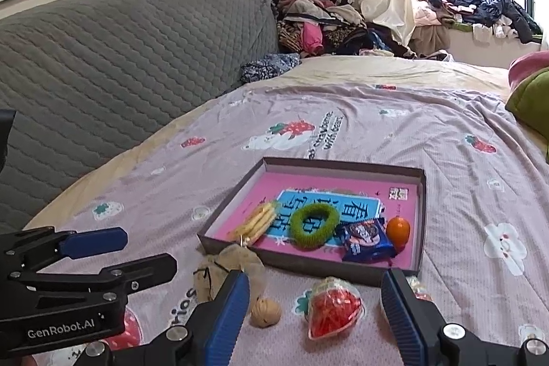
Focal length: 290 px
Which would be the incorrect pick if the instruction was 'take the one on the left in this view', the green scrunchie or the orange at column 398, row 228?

the orange

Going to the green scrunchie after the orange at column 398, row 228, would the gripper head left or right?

left

